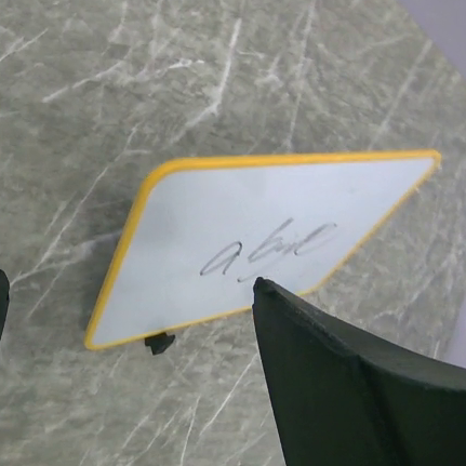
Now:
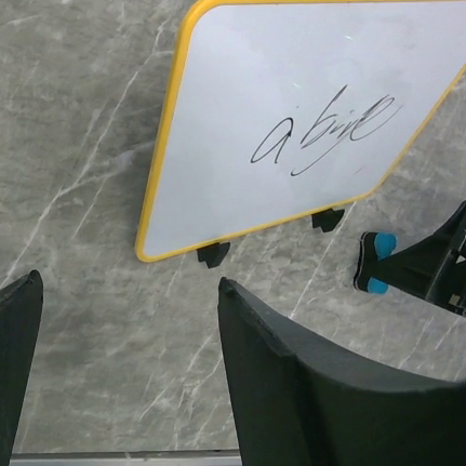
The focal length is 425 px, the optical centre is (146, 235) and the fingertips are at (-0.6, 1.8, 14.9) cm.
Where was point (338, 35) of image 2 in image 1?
[286, 184]
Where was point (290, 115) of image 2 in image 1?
[239, 240]
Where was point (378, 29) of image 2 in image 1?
[321, 180]
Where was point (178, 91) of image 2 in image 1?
[138, 222]
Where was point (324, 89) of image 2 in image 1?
[271, 221]
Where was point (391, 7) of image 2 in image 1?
[333, 166]
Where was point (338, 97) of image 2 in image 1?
[284, 227]
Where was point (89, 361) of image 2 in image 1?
[27, 437]
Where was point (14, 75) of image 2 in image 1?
out of view
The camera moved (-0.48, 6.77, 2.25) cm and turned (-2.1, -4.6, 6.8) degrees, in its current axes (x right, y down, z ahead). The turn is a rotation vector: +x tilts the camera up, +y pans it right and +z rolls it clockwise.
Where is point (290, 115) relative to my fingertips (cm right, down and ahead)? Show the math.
In image 1: (239, 240)
Lens distortion: small
Without the rotation = (239, 240) rotated by (2.1, 4.6, -6.8) degrees = (274, 211)
Shift in y = 211 − 115 = 96 px
Pixels from centre = 211 − 235 = -24 px
Depth = (focal length × move down − pixels from centre × move ahead) ÷ shift = (425 × 6.77 − (-24) × 2.25) ÷ 96 = (2877.25 − (-54)) ÷ 96 = 2931.25 ÷ 96 = 30.5 cm
Right of the camera = (x − centre x) × depth ÷ focal length = (290 − 146) × 30.5 ÷ 425 = 10.3 cm
Down from the camera = (y − centre y) × depth ÷ focal length = (115 − 235) × 30.5 ÷ 425 = -8.6 cm
From the fingertips = (right, down, depth) − fingertips = (10.3, -8.6, 30.5) − (-0.6, 1.8, 14.9) = (10.9, -10.4, 15.6) cm
Between the fingers? no
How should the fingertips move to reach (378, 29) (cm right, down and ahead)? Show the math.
In image 1: (321, 180)
Lens distortion: small
Without the rotation = (321, 180) rotated by (2.1, 4.6, -6.8) degrees = (354, 138)
Shift in y = 138 − 29 = 109 px
Pixels from centre = 138 − 235 = -97 px
Depth = (focal length × move down − pixels from centre × move ahead) ÷ shift = (425 × 6.77 − (-97) × 2.25) ÷ 109 = (2877.25 − (-218.25)) ÷ 109 = 3095.5 ÷ 109 = 28.4 cm
Right of the camera ≈ 15.8 cm
Down from the camera ≈ -14.0 cm
From the fingertips = (right, down, depth) − fingertips = (15.8, -14.0, 28.4) − (-0.6, 1.8, 14.9) = (16.4, -15.8, 13.5) cm
Between the fingers? no
